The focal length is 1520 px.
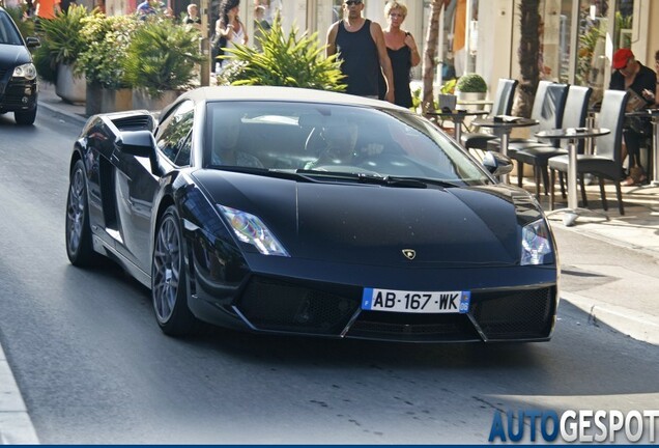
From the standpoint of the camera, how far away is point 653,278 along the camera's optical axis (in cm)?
1088

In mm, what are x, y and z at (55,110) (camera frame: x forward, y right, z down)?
(25922, -4675, -1935)

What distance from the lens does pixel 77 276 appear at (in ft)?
32.2

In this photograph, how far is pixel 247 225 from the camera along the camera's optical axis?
7387 millimetres

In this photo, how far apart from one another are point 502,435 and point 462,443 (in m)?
0.24

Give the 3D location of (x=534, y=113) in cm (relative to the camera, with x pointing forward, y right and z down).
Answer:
(1647, 222, -120)

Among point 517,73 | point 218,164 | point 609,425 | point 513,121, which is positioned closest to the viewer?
point 609,425

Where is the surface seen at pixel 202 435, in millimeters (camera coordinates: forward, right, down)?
(6000, -501, 833)

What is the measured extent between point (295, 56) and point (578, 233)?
5191 millimetres

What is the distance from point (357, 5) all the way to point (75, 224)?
18.6 ft

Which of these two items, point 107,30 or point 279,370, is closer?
point 279,370

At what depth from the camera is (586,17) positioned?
69.1 ft

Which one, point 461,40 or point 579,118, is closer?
point 579,118

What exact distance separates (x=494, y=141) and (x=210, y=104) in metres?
8.00

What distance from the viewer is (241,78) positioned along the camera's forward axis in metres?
17.8

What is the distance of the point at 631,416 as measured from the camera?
22.1 ft

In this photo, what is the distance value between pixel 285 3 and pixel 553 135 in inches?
832

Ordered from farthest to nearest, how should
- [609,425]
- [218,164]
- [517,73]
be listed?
[517,73], [218,164], [609,425]

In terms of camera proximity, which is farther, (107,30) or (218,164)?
(107,30)

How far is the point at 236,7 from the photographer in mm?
35594

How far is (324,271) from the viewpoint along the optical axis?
7191 millimetres

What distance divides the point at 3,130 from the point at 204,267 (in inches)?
612

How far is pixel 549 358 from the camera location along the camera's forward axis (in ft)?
26.3
